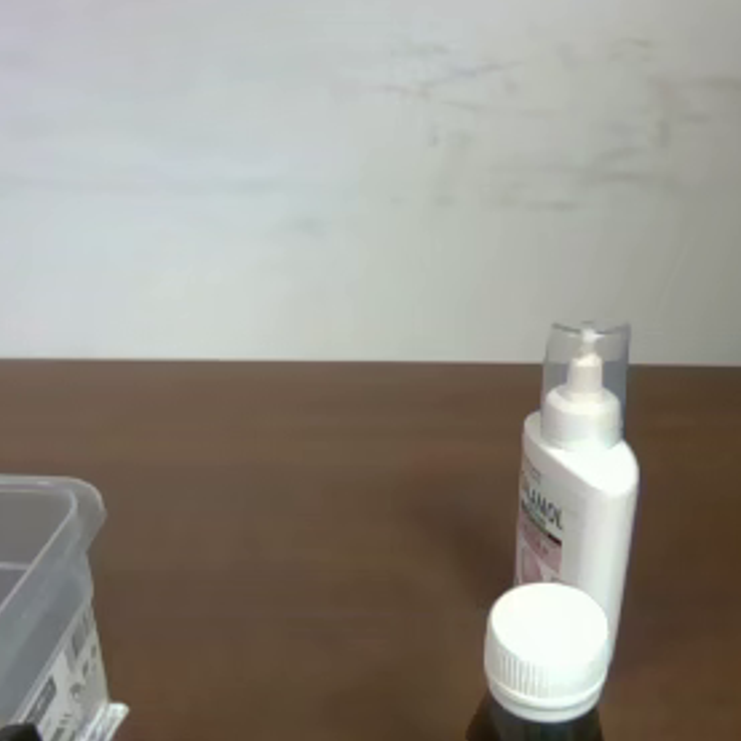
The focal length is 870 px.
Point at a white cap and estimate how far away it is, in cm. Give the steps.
Pixel: (549, 646)
Opposite edges: (547, 584), (547, 720)
Apparent size = 720 - 584 = 136 px
Physical size ≈ 3.3 cm
Depth = focal length * physical size / apparent size = 870 * 3.3 / 136 = 21.1 cm
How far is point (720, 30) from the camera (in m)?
0.52
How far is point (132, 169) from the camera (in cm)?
56.4
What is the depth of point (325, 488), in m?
0.48
